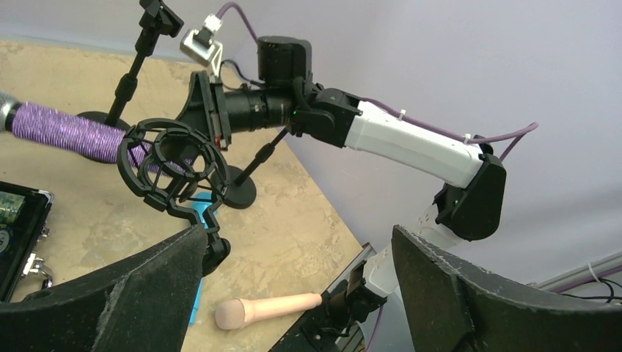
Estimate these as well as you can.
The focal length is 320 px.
1. Is the separation between the shock mount at pixel (x=172, y=165) and the camera under 40 cm?
a) Yes
b) No
a)
2. depth from camera for the spot at pixel (x=111, y=312)
a) 16.4 cm
b) 7.6 cm
c) 11.2 cm
d) 5.2 cm
b)
3. Judging by depth only, is the spot at pixel (x=42, y=57) nearer to the viewer than the spot at pixel (x=557, y=257)?
a) Yes
b) No
a)
4. Is the spot at pixel (x=554, y=15) in excess of 50 cm from the lens?
a) No
b) Yes
b)
5. Straight-line distance, the shock mount at pixel (x=172, y=165) to the spot at pixel (x=111, y=312)?
a) 10.9 cm
b) 6.2 cm
c) 19.2 cm
d) 3.5 cm
c)
6. Is the spot at pixel (x=394, y=317) nearer the camera than the spot at pixel (x=247, y=174) is?
a) Yes
b) No
b)
7. Find out if the spot at pixel (x=244, y=175) is farther than 110 cm from the camera
a) No
b) Yes
a)
8. dist the spot at pixel (x=42, y=57) to the spot at pixel (x=247, y=174)?
a) 84.2 cm
b) 42.9 cm
c) 21.9 cm
d) 165.2 cm
b)
